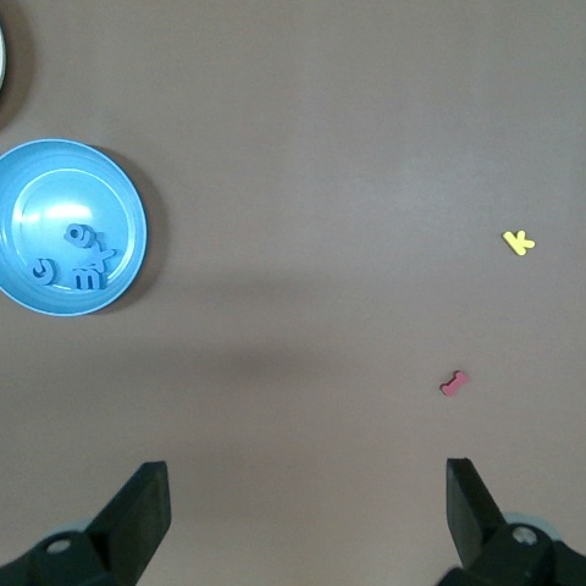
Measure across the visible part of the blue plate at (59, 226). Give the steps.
Real size ≈ 19.8 cm
Edges: (59, 139), (59, 315)
Size in the image = 315 - 139 = 176 px
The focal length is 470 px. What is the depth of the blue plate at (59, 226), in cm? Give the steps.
Depth = focal length × real size / size in the image = 470 × 19.8 / 176 = 52.9 cm
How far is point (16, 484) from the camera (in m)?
0.591
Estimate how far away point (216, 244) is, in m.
0.555
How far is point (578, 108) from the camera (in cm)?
53.5
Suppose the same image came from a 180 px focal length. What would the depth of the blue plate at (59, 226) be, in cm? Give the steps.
Depth = focal length × real size / size in the image = 180 × 19.8 / 176 = 20.2 cm
